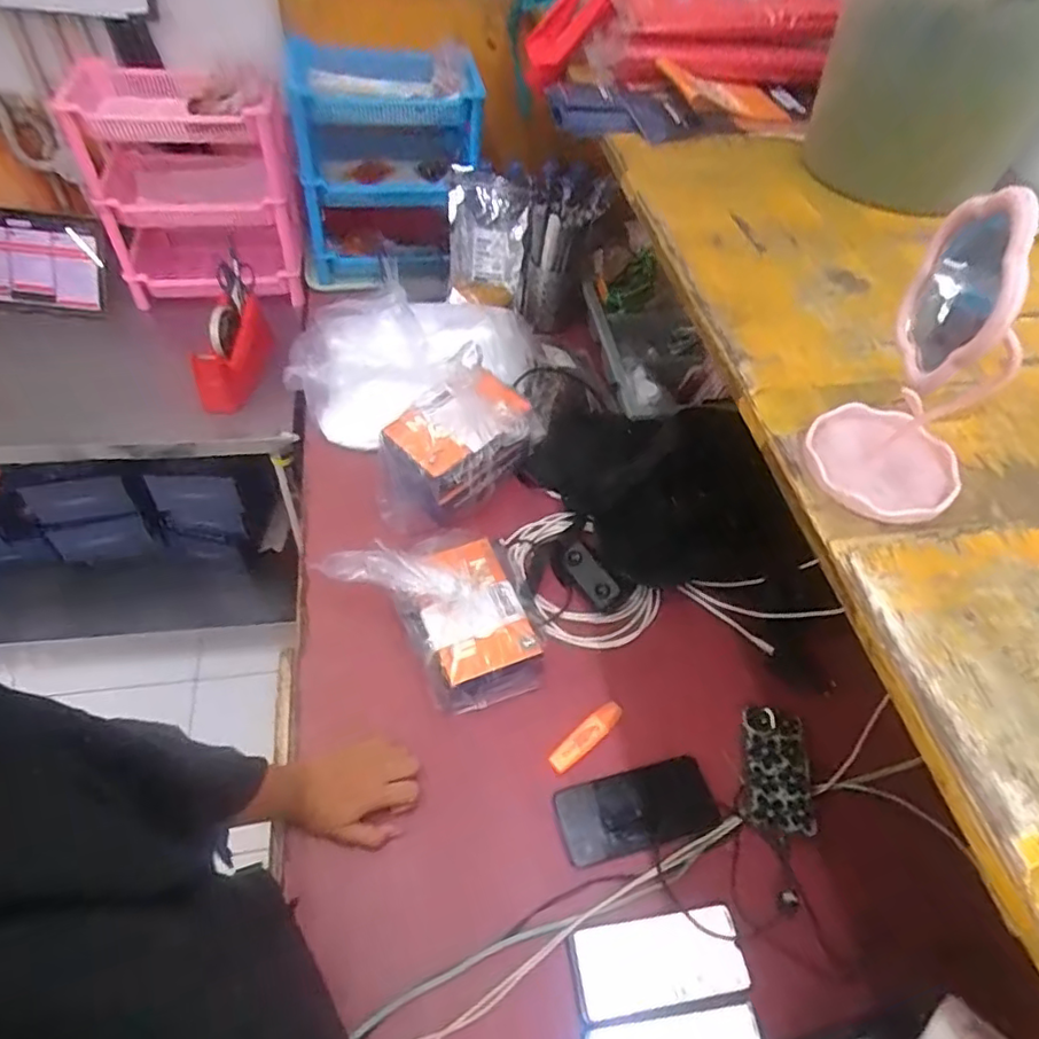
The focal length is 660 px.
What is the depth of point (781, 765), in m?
0.74
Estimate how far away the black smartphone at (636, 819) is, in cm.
71.6
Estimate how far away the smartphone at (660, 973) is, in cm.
62.8
